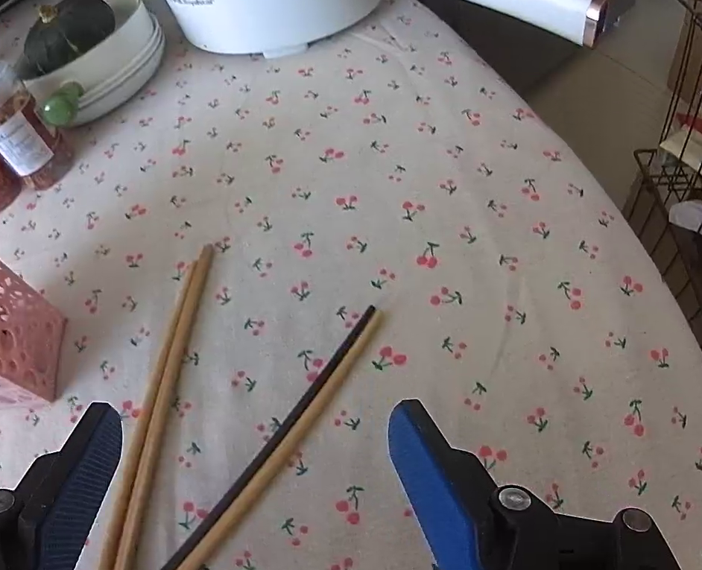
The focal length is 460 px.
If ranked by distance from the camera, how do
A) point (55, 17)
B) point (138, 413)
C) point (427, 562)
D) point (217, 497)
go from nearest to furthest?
point (427, 562)
point (217, 497)
point (138, 413)
point (55, 17)

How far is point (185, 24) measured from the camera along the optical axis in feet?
1.212

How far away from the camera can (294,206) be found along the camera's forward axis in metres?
0.297

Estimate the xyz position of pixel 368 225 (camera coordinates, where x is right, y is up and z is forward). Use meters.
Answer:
(0.011, 0.036, 0.282)

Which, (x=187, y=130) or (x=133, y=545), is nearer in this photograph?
(x=133, y=545)

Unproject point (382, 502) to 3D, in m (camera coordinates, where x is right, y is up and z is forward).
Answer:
(0.019, -0.102, 0.200)

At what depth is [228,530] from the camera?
197 millimetres

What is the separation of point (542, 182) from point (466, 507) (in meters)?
0.253

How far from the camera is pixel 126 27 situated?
33.0cm

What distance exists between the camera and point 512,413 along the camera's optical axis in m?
0.214

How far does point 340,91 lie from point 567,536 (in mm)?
348

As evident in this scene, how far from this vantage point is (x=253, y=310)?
26.2cm

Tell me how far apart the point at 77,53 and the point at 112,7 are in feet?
0.277

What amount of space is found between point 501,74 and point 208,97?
48.9 cm

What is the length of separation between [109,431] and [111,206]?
0.275 meters

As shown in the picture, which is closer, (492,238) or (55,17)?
(492,238)

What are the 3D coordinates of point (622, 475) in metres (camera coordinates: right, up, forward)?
(0.140, -0.091, 0.186)

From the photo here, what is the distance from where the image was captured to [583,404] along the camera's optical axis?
20.9cm

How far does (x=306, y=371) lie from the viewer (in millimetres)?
240

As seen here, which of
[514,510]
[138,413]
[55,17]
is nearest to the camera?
[514,510]

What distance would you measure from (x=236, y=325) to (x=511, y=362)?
6.07 inches

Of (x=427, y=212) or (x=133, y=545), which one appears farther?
(x=427, y=212)

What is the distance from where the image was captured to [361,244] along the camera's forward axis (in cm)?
27.6
